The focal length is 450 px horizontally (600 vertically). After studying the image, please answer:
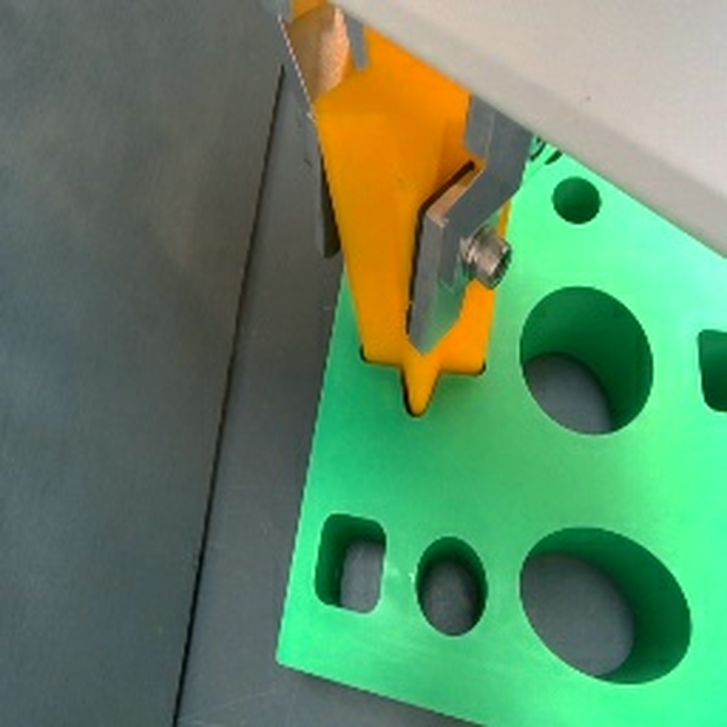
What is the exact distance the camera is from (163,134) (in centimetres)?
27.0

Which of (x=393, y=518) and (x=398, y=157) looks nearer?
(x=398, y=157)

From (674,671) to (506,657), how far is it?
0.05 metres

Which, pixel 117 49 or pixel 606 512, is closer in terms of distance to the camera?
pixel 606 512

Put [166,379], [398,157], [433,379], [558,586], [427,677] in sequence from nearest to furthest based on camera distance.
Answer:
1. [398,157]
2. [427,677]
3. [433,379]
4. [558,586]
5. [166,379]

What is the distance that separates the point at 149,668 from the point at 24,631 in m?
0.05

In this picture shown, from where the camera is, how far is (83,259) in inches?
8.92

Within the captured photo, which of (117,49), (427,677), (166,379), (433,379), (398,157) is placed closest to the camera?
(398,157)

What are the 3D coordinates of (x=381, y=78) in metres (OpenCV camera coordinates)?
(0.007, -0.056, 0.115)

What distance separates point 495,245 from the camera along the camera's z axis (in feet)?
0.39

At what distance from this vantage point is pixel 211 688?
217mm

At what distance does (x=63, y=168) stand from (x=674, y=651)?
12.37 inches

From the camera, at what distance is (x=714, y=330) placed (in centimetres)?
17.8

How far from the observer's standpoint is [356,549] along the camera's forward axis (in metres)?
0.21

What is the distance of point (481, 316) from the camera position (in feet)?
0.54

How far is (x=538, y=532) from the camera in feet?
0.54

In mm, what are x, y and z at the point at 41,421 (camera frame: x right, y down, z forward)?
(-143, 19, 201)

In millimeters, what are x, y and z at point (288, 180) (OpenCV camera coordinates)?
(-48, -100, 317)

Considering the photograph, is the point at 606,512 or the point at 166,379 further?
the point at 166,379

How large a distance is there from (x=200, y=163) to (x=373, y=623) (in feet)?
0.76

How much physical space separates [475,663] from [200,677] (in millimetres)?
140

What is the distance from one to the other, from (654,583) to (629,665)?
0.03 metres

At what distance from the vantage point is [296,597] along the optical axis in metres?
0.17
